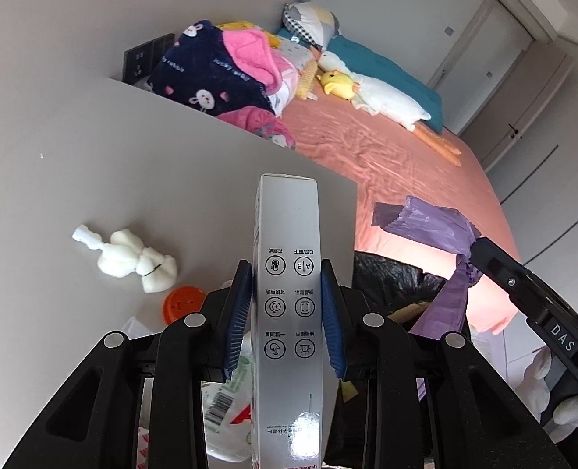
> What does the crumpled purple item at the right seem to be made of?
Thin plastic film
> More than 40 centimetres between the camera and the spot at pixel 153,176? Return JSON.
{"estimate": false}
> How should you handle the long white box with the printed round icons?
Grip it gently by its sides so the box doesn't get crushed.
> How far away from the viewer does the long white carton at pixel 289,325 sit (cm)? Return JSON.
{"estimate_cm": 10.2}
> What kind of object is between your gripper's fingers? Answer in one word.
Box
